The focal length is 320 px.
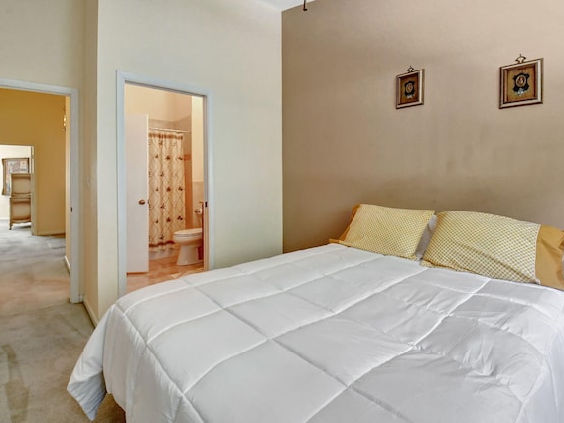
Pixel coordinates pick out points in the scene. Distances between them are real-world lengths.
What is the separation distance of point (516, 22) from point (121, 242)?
321 cm

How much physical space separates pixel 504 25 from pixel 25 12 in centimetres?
382

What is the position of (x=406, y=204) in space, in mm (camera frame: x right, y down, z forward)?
(1022, -61, 2609)

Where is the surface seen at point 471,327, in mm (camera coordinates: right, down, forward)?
(687, 420, 1150)

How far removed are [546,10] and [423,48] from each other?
0.76 meters

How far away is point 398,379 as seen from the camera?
2.74 ft

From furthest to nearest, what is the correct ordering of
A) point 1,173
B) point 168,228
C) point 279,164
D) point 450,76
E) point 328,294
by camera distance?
1. point 1,173
2. point 168,228
3. point 279,164
4. point 450,76
5. point 328,294

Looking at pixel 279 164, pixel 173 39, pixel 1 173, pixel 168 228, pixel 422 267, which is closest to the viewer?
pixel 422 267

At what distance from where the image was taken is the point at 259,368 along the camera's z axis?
2.90 feet

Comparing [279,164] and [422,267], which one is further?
[279,164]

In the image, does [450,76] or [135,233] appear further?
[135,233]

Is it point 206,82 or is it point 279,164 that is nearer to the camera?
point 206,82

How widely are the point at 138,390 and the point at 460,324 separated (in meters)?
1.17

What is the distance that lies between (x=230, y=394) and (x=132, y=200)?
12.5ft

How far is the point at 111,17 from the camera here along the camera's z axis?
2.48 m

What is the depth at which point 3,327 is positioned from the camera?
2678 millimetres

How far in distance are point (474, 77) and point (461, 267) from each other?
53.7 inches

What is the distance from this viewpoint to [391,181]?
270 cm

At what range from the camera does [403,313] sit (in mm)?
1284

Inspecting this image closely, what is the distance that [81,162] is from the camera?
123 inches

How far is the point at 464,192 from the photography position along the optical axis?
230 cm

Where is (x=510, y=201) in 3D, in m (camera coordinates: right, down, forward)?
(1.52, -0.07, 2.10)

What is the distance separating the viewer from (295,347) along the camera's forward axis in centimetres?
101
